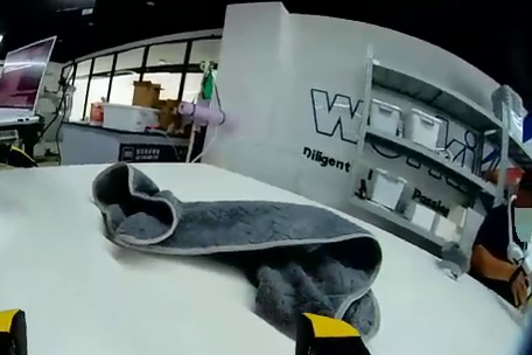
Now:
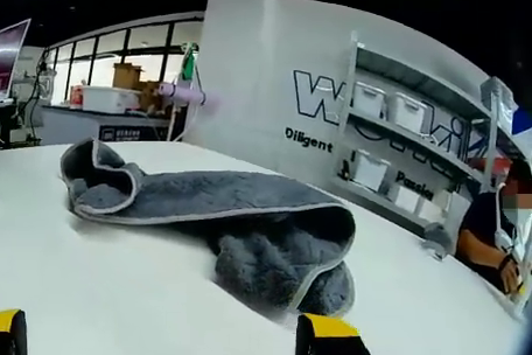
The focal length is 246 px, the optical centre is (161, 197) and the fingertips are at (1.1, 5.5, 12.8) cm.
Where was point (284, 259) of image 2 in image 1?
[319, 289]
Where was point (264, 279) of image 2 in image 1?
[302, 310]
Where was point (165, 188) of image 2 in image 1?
[202, 218]
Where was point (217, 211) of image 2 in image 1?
[256, 243]
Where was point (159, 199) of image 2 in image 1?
[198, 228]
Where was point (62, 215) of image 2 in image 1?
[99, 242]
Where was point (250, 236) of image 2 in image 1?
[286, 267]
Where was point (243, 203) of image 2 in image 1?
[280, 235]
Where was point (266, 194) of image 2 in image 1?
[301, 225]
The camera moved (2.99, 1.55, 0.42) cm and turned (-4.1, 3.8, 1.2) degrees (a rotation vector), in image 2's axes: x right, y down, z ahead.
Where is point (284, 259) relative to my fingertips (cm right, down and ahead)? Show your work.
Match in image 1: (319, 289)
Lens distortion: too large to triangulate
Depth ~ 21.1 cm
Right of the camera ~ 11.8 cm
Down from the camera ~ 5.9 cm
Offset = (right, down, depth) - fingertips = (11.8, 5.9, 21.1) - (1.1, 5.5, 12.8) = (10.7, 0.4, 8.3) cm
Between the fingers? no
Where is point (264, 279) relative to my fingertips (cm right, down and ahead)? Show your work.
Match in image 1: (302, 310)
Lens distortion: too large to triangulate
Depth ~ 19.7 cm
Right of the camera ~ 9.1 cm
Down from the camera ~ 7.3 cm
Offset = (right, down, depth) - fingertips = (9.1, 7.3, 19.7) - (1.1, 5.5, 12.8) = (8.0, 1.8, 6.9) cm
Between the fingers? no
